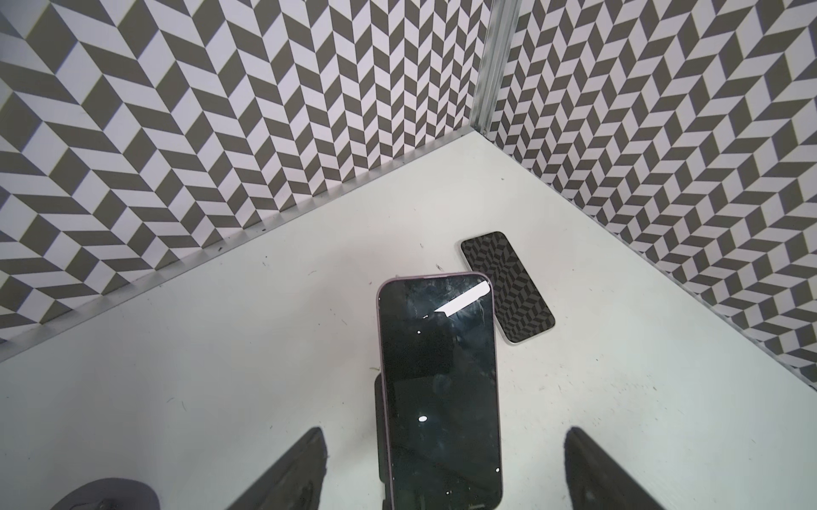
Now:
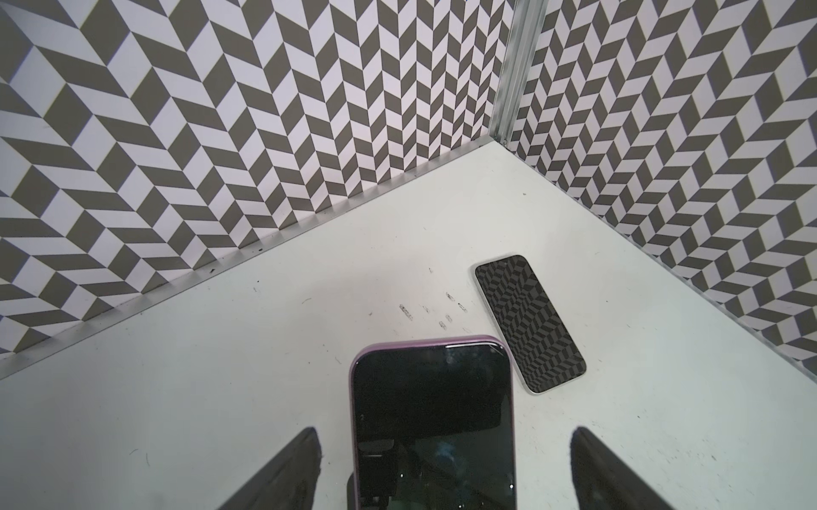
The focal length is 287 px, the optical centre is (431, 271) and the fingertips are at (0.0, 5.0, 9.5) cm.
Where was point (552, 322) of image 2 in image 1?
[521, 279]
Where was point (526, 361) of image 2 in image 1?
[505, 320]
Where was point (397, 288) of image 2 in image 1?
[392, 261]
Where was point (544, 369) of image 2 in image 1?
[520, 324]
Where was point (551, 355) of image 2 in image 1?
[525, 311]
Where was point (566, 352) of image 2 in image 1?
[535, 309]
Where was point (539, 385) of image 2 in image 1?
[516, 337]
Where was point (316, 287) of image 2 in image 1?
[319, 261]
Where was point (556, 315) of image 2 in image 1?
[524, 272]
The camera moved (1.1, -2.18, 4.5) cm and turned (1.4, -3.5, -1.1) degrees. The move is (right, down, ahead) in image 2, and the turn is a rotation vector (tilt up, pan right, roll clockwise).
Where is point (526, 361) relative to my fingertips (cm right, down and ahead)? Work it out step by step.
Match in image 1: (505, 320)
Lens distortion: small
Without the rotation = (505, 320) rotated by (-1.4, 3.5, 1.1) degrees = (523, 330)
Shift in y = 330 − 361 = -31 px
Pixels from centre = 330 − 271 = 59 px
Depth = (focal length × move down − pixels from centre × move ahead) / shift = (287 × (-2.18) − 59 × 4.5) / (-31) = (-625.66 − 265.5) / (-31) = -891.16 / (-31) = 28.7 cm
Right of the camera ≈ 9.5 cm
Down from the camera ≈ 8.5 cm
From the fingertips = (right, down, depth) − fingertips = (9.5, 8.5, 28.7) − (0.0, 5.0, 9.5) = (9.5, 3.5, 19.2) cm
Between the fingers? no
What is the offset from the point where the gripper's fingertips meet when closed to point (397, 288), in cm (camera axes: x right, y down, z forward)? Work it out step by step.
Match in image 1: (392, 261)
Lens distortion: small, but non-square pixels can throw off triangulation
Depth ≈ 33.3 cm
Right of the camera = (x − centre x) × depth / focal length = (397 − 431) × 33.3 / 287 = -3.9 cm
Down from the camera = (y − centre y) × depth / focal length = (288 − 271) × 33.3 / 287 = 2.0 cm
From the fingertips = (right, down, depth) − fingertips = (-3.9, 2.0, 33.3) − (0.0, 5.0, 9.5) = (-3.9, -3.0, 23.8) cm
Between the fingers? no
